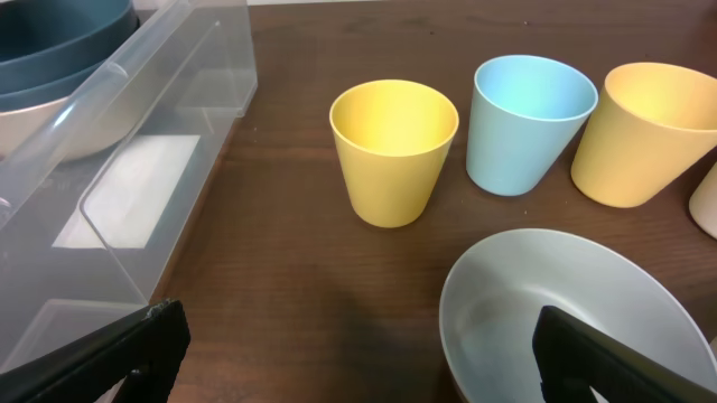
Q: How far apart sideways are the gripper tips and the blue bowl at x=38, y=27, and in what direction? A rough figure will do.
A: Estimate: 11 in to the left.
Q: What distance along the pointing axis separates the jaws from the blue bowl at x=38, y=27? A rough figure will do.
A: Estimated 11 in.
